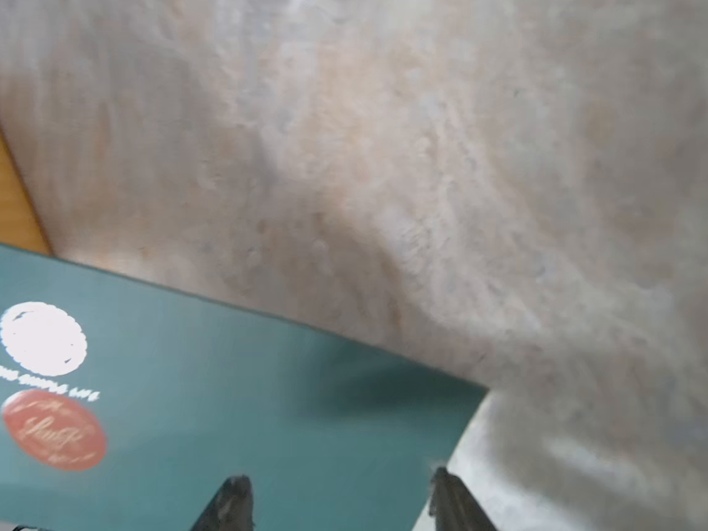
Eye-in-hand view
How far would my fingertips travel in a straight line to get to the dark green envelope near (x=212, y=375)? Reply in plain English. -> Distance from the fingertips to the dark green envelope: 5.7 cm.
